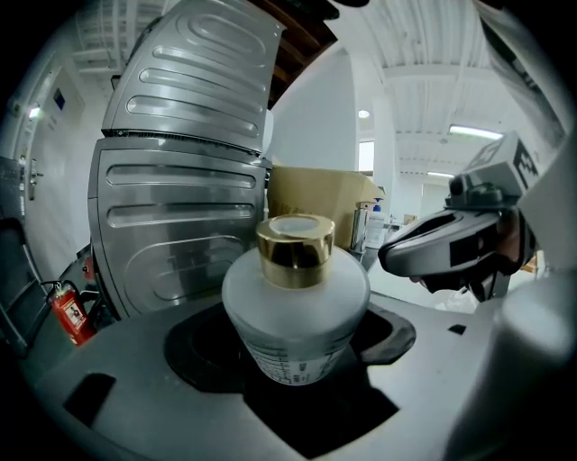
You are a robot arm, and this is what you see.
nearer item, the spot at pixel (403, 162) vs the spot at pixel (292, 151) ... the spot at pixel (292, 151)
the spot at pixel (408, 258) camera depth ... 0.08 meters
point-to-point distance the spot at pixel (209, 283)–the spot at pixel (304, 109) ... 1.66 meters
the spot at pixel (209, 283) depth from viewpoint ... 0.37 meters
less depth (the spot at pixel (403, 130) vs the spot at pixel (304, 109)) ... the spot at pixel (304, 109)
